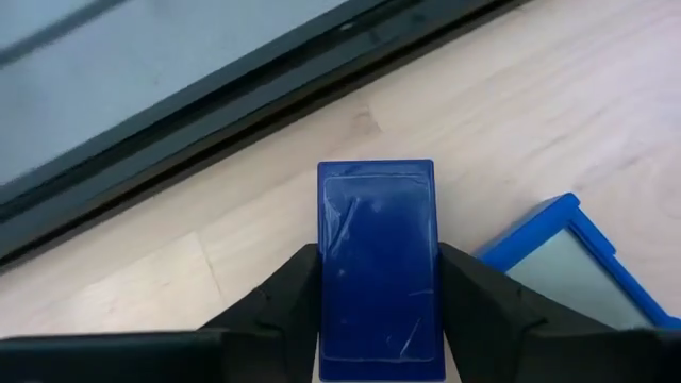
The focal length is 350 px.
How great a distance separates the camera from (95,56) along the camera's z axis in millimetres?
122

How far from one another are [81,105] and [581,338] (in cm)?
15.4

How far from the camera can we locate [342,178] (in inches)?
3.90

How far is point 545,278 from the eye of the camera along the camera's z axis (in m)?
0.098

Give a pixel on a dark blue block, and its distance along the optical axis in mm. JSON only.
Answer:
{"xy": [380, 267], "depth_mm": 94}

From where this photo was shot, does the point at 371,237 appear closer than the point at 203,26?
Yes

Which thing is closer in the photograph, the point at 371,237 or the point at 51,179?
the point at 371,237

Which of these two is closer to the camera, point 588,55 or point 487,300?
point 487,300

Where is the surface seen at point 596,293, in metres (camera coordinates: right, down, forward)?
(0.072, 0.028, 0.097)

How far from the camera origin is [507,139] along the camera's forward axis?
0.340 ft

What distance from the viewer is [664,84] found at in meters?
0.099

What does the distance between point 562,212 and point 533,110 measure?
0.032 m

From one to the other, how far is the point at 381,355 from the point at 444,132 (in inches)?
2.63

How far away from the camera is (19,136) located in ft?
0.400

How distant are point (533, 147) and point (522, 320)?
6.1cm

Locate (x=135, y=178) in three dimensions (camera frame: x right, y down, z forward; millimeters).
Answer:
(-70, -6, 115)

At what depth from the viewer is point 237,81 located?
114 millimetres

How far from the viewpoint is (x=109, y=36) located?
122 millimetres
